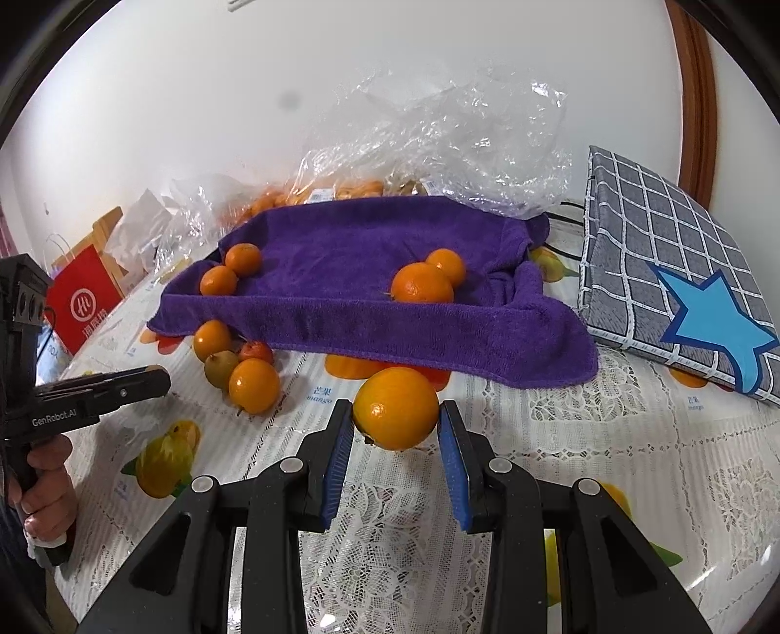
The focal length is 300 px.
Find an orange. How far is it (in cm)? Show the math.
Location: (418, 283)
Endpoints: (392, 282), (450, 282)
Size in pixels = 450 - 392 = 58 px
Real size ~ 3.7 cm
Distance = focal length * real size / size in pixels = 300 * 3.7 / 58 = 19.1 cm
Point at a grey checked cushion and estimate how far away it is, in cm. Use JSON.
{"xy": [643, 225], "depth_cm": 22.4}
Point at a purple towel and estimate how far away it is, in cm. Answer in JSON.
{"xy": [331, 258], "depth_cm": 29.6}
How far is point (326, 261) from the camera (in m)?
0.293
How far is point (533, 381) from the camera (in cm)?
15.8
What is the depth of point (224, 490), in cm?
6.4
